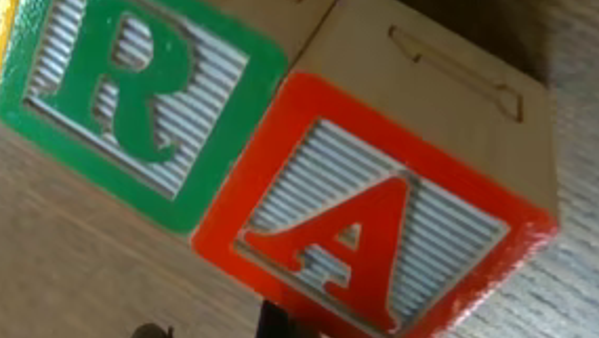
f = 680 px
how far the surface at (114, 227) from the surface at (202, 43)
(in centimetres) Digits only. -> 7.0
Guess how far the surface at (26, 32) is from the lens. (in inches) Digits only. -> 2.9
